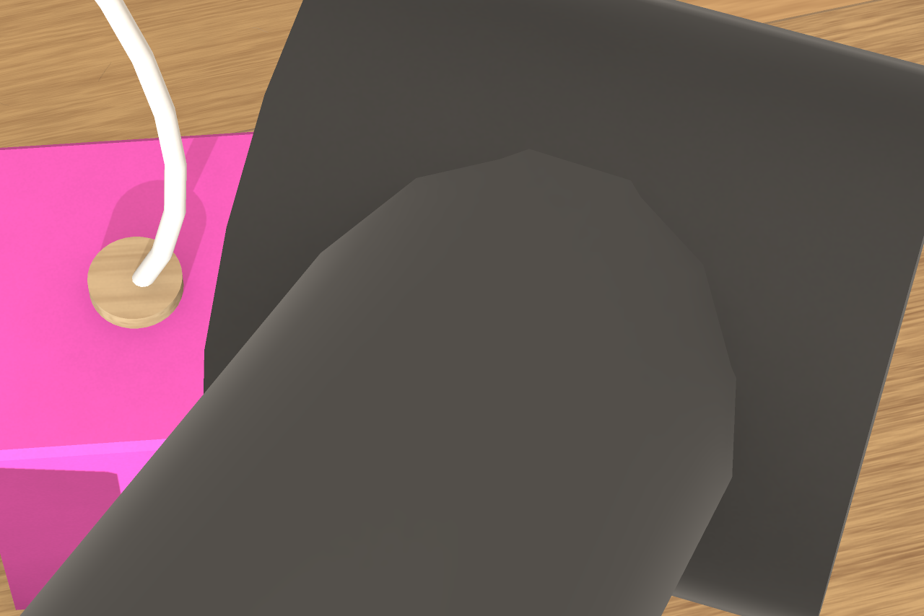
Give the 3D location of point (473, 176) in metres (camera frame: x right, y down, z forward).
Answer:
(0.002, -0.018, 0.438)

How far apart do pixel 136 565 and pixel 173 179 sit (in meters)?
0.413

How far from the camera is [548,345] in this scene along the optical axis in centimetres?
40.2

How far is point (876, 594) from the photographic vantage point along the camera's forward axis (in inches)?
34.26

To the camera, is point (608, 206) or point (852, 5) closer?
point (608, 206)

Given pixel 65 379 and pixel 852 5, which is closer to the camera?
pixel 65 379

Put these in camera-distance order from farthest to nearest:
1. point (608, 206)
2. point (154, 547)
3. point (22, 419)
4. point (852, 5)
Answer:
point (852, 5), point (22, 419), point (608, 206), point (154, 547)

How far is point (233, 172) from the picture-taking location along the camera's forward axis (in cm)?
82.4

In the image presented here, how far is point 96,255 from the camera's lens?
80.5 centimetres

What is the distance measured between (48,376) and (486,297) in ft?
1.320

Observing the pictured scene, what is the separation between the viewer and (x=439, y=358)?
392 mm

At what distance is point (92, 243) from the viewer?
0.813m

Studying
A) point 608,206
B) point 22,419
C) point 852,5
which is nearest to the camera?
point 608,206

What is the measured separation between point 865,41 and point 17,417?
0.307 m

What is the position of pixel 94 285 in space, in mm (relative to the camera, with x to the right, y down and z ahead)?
(-92, -6, 801)

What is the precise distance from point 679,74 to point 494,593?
0.112m

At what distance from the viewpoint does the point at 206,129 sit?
1.496 m

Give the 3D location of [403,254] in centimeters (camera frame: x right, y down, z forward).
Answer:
(-0.8, -0.7, 41.8)

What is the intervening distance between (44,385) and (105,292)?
0.028 m

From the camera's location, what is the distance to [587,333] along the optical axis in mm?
409

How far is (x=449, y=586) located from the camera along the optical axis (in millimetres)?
359

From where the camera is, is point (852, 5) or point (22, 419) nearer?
point (22, 419)

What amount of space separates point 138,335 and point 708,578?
0.364m
